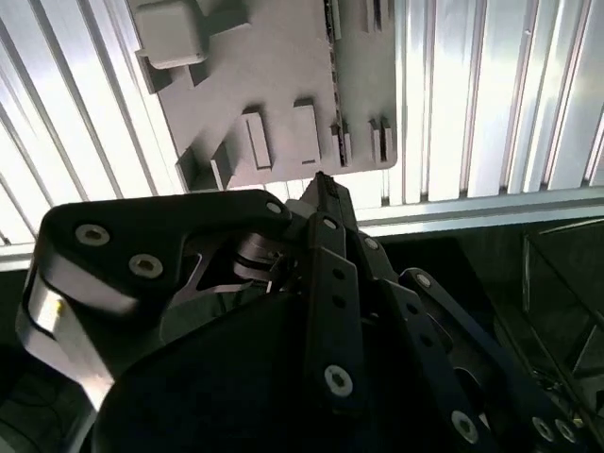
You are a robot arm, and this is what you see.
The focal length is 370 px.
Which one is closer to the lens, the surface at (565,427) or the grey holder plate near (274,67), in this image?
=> the surface at (565,427)
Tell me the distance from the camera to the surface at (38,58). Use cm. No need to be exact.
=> around 33cm
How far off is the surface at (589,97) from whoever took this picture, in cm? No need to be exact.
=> around 33cm
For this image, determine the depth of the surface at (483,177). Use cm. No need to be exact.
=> around 37cm
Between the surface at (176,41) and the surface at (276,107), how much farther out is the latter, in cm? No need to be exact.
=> around 15cm
